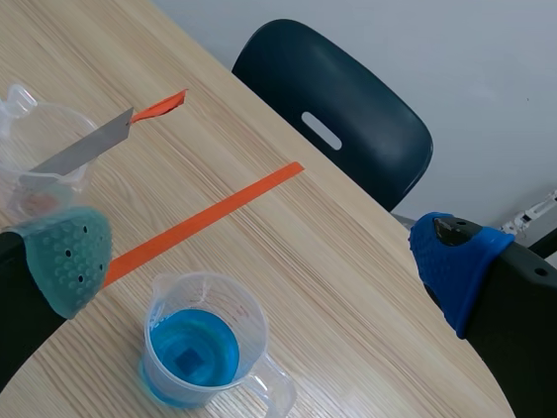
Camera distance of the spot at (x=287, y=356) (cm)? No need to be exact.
40 cm

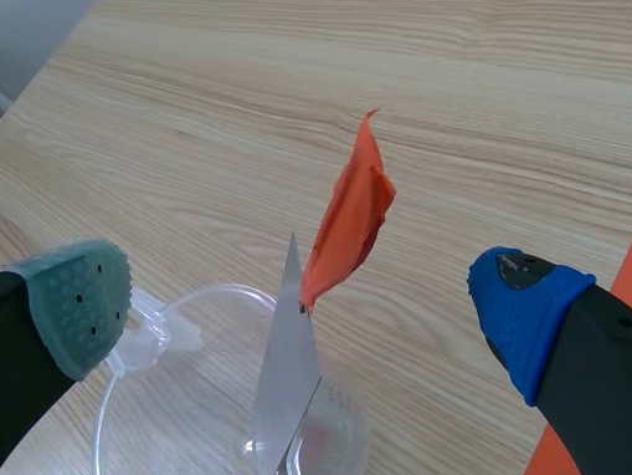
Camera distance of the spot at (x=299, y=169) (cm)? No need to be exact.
34 cm

